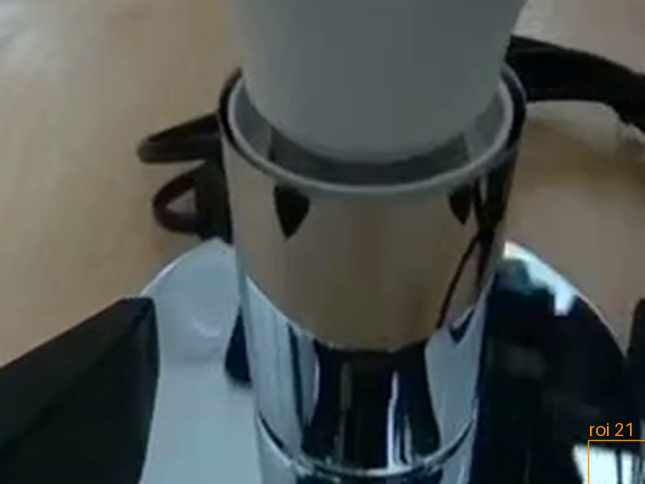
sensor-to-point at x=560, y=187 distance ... 23.4cm
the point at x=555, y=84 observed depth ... 24.0cm
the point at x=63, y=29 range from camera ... 28.6cm
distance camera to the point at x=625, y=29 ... 28.9cm
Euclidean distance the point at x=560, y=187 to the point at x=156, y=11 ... 15.6cm
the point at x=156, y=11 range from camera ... 29.7cm
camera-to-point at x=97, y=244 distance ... 20.9cm
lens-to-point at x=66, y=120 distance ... 24.6cm
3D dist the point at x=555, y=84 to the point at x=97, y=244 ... 13.5cm
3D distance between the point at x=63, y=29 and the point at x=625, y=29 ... 19.6cm
